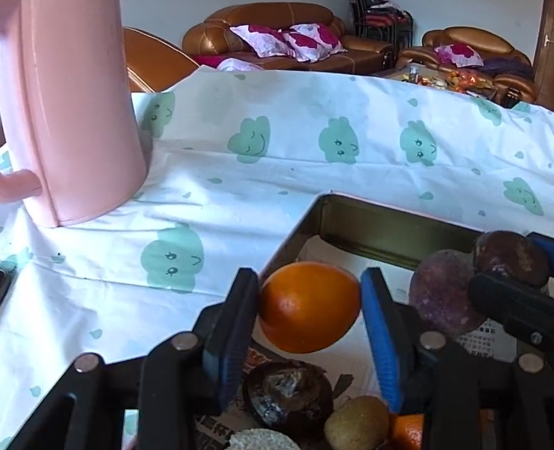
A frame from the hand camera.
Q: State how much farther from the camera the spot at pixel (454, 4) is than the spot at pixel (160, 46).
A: 199.3 cm.
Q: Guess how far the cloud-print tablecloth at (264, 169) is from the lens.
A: 32.2 cm.
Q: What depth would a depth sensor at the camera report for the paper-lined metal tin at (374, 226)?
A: 21.3 cm.
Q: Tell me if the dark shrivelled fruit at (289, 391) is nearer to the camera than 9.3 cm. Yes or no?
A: No.
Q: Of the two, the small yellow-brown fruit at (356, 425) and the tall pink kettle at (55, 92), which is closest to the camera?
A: The small yellow-brown fruit.
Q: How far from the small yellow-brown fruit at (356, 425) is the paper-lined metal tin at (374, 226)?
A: 13.1 cm.
